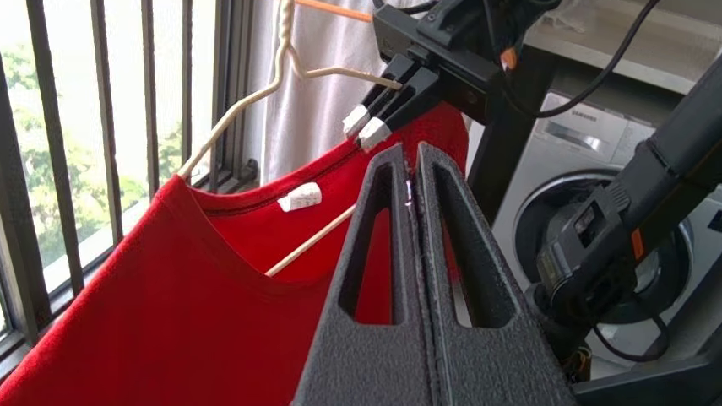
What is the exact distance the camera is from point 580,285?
0.600 m

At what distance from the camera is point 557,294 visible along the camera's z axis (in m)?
0.611

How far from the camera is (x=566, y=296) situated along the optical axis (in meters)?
0.610

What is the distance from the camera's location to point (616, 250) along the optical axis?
0.578 meters

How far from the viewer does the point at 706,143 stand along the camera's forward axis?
1.664 feet

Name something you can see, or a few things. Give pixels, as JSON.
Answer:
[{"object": "washing machine", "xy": [541, 212]}, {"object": "white cloth", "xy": [318, 44]}, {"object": "garment", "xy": [158, 331]}]
